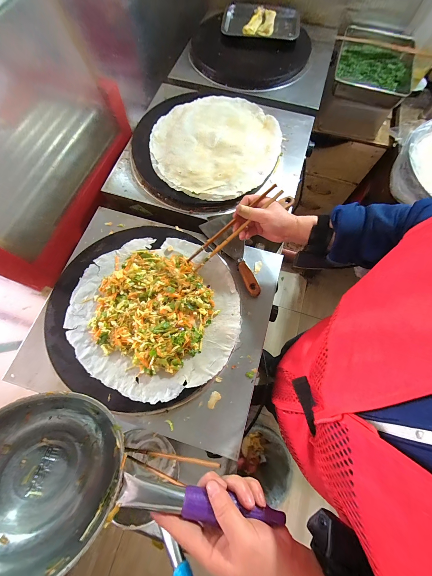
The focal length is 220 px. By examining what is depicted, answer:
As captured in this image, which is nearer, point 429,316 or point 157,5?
point 429,316

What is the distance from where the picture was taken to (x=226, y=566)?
203 mm

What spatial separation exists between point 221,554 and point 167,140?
757 mm

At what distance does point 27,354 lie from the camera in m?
0.47

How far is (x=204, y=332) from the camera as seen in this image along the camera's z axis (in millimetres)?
446

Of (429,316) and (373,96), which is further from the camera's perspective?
(373,96)

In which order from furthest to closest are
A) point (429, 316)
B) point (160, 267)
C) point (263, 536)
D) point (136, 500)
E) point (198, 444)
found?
point (160, 267)
point (198, 444)
point (136, 500)
point (263, 536)
point (429, 316)

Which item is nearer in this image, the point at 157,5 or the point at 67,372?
the point at 67,372

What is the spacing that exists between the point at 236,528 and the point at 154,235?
19.59 inches

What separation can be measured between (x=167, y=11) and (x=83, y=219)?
724 millimetres

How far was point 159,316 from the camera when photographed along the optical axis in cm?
44.4

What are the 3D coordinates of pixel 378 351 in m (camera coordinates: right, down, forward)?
(0.152, 0.059, 0.207)

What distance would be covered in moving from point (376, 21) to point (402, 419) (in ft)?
3.88

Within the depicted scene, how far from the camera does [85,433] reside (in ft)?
1.04

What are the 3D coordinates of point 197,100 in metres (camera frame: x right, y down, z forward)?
(-0.052, -0.531, 0.631)

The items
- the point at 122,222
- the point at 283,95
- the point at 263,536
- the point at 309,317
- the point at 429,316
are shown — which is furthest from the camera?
the point at 309,317

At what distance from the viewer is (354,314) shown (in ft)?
0.87

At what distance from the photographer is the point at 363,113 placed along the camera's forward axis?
0.74 metres

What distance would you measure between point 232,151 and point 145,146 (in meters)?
0.23

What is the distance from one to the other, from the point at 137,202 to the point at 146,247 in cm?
15.3

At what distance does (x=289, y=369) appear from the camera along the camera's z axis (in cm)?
41.5

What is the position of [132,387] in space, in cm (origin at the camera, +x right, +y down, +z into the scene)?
(-15.8, 18.7, 41.4)

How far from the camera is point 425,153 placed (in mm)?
622
